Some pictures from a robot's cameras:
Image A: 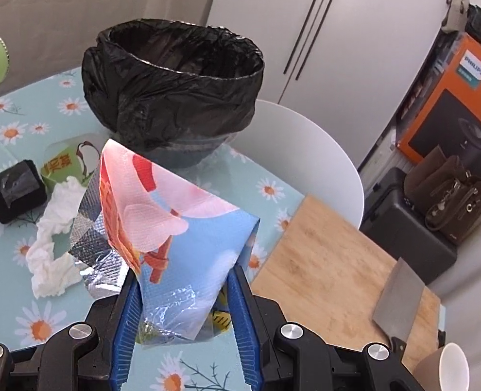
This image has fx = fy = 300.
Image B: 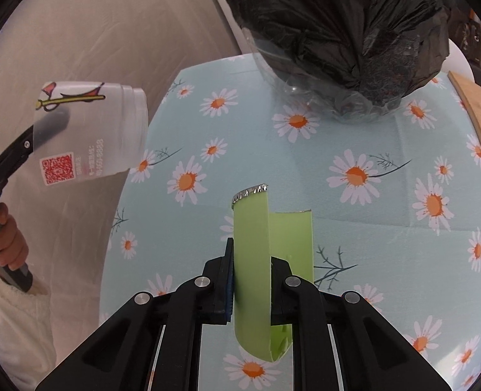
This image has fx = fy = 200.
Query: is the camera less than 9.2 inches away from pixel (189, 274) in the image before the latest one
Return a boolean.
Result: True
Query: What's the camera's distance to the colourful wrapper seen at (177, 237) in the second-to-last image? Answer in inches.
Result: 5.0 inches.
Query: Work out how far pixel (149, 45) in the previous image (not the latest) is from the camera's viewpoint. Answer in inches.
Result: 18.2 inches.
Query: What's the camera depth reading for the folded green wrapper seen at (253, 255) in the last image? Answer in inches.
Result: 3.3 inches.
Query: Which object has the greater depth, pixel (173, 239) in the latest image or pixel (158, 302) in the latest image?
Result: Pixel (173, 239) in the latest image.
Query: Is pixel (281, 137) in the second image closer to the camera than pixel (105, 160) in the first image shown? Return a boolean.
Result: False
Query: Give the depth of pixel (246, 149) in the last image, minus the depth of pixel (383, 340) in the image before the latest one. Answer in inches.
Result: -5.0 inches.
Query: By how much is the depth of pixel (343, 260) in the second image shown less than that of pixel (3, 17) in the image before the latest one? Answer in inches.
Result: 12.2 inches.
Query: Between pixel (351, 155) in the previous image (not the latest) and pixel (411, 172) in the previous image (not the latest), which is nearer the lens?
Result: Pixel (411, 172) in the previous image (not the latest).
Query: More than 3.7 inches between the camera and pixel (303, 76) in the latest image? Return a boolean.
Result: True
